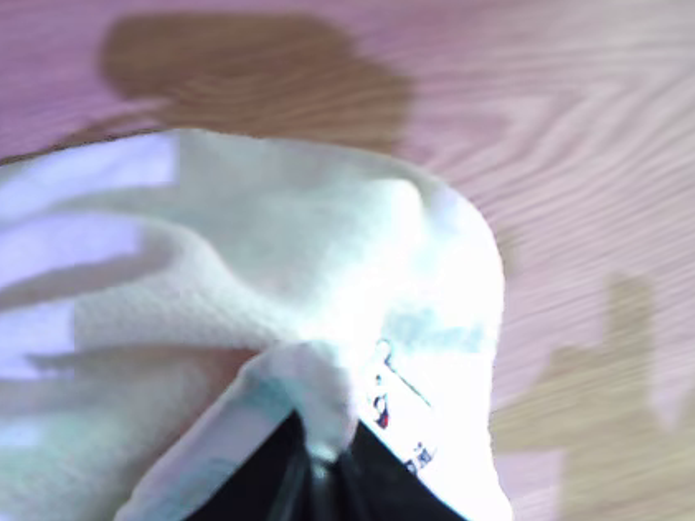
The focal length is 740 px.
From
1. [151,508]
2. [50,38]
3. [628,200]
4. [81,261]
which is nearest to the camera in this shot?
[151,508]

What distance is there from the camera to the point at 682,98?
0.336 m

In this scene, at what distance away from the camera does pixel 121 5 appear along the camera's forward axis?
29.6 cm

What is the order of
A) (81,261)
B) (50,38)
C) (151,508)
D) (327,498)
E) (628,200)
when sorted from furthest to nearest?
(628,200) → (50,38) → (81,261) → (151,508) → (327,498)

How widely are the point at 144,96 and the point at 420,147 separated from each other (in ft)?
0.374

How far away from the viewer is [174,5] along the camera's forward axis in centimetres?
30.0

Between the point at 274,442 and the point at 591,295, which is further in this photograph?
the point at 591,295

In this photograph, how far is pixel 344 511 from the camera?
0.111 metres

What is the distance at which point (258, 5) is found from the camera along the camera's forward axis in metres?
0.306

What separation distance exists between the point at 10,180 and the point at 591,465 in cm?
25.5

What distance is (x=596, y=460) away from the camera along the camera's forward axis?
1.020 ft

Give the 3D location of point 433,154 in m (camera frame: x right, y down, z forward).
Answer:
(0.035, -0.044, 0.313)

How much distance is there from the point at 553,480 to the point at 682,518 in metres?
0.057

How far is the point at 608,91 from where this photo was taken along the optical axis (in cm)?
33.0

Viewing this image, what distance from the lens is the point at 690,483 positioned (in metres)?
0.317

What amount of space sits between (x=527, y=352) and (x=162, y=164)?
165mm

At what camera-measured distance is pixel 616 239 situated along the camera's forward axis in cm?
32.3

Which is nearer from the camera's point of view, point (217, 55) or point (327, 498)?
point (327, 498)

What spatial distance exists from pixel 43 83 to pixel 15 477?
151 mm

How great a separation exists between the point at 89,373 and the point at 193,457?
11.6 cm

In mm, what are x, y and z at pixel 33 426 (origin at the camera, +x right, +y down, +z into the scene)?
(-100, 53, 232)

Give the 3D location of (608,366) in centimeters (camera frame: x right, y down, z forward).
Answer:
(10.7, 4.4, 31.6)

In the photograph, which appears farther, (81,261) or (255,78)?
(255,78)
